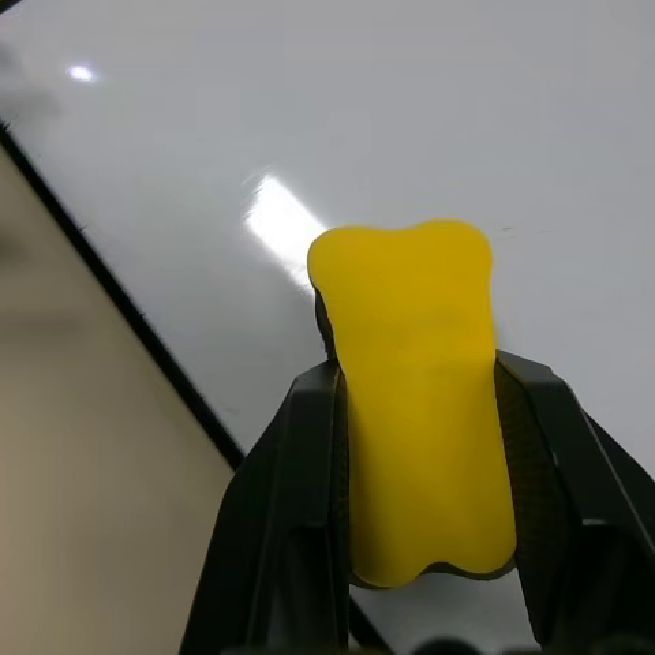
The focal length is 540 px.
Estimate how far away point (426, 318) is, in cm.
9.8
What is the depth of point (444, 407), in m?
0.092
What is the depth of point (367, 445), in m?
0.089
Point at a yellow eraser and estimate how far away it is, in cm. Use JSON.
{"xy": [412, 396], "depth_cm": 9.2}
